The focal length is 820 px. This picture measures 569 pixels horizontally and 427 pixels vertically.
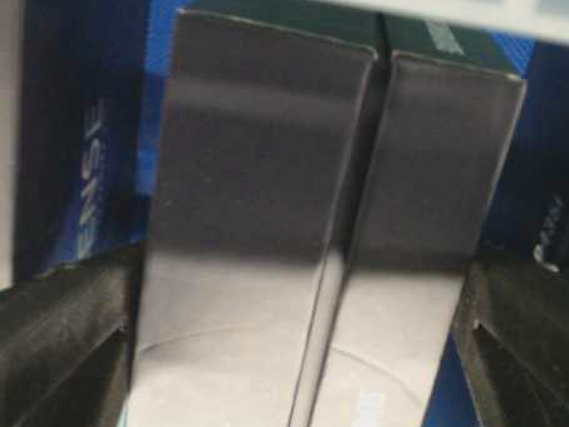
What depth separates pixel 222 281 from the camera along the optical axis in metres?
0.139

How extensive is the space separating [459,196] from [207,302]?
4.6 cm

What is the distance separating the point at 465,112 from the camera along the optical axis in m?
0.124

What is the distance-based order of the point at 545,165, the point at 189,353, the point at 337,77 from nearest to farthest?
the point at 337,77
the point at 189,353
the point at 545,165

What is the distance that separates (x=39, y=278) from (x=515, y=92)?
78mm

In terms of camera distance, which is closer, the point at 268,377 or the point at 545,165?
the point at 268,377

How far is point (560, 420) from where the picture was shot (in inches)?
4.73

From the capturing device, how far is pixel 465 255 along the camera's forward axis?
0.439 ft

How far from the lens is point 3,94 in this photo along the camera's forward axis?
0.436ft

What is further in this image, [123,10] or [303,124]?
[123,10]

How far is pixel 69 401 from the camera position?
12.7 centimetres

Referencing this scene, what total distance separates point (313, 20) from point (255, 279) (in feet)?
0.143

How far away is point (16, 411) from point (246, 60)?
0.058 m

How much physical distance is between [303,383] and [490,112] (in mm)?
59

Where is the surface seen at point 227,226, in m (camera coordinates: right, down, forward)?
(-0.009, 0.002, 0.135)

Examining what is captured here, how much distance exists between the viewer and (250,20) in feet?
0.397

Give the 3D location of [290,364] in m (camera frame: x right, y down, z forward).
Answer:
(0.001, 0.027, 0.145)

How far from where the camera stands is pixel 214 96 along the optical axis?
0.125 meters

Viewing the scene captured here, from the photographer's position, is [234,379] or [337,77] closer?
[337,77]

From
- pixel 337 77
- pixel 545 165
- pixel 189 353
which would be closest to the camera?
pixel 337 77

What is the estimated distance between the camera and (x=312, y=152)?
12.8 cm

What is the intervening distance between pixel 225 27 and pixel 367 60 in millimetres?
21

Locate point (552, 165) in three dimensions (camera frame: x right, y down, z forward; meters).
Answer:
(0.057, -0.010, 0.171)
